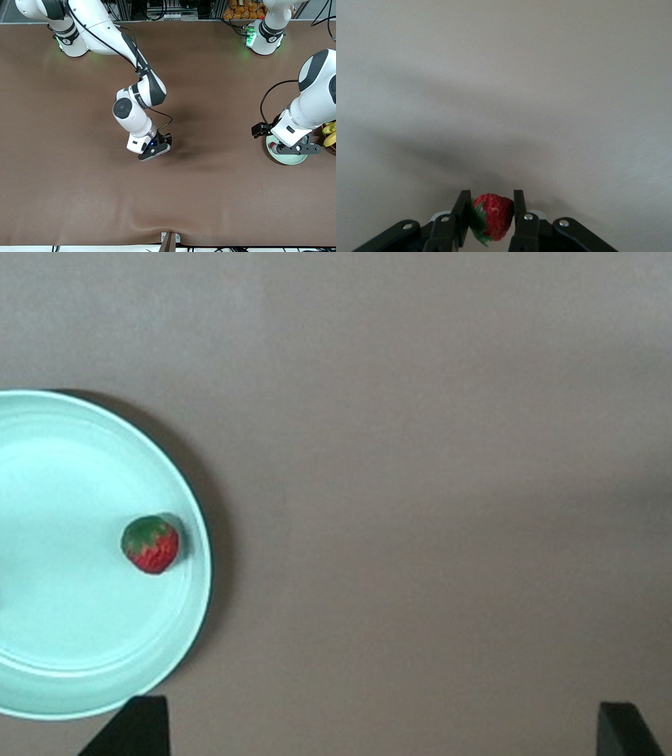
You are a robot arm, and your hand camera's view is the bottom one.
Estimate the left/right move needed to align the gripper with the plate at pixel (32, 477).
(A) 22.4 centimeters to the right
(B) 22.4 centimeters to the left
(B)
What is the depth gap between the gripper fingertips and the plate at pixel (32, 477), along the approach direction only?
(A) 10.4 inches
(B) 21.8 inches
(A)
